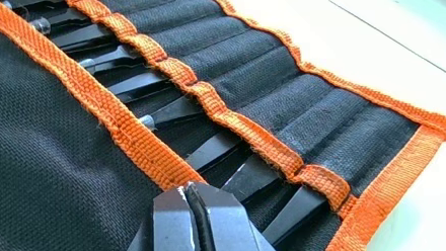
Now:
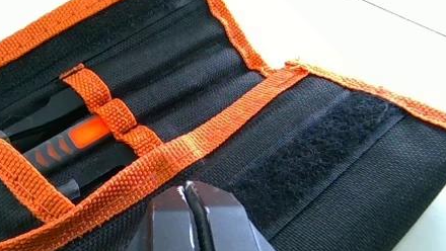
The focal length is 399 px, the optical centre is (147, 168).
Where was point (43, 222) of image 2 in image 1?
[6, 35]
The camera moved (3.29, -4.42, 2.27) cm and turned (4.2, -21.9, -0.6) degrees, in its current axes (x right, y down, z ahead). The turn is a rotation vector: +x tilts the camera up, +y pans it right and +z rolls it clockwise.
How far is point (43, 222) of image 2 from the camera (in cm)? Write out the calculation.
In image 1: (6, 35)
Lens distortion: small
Corrected for the turn = (6, 35) rotated by (-4.2, 21.9, 0.6) degrees = (166, 73)
Parallax in y = 73 - 222 = -149 px
Pixels from centre = 73 - 168 = -95 px
Depth = (focal length * move down - pixels from centre * move ahead) / parallax = (399 * (-4.42) - (-95) * 2.27) / (-149) = (-1763.58 - (-215.65)) / (-149) = -1547.93 / (-149) = 10.4 cm
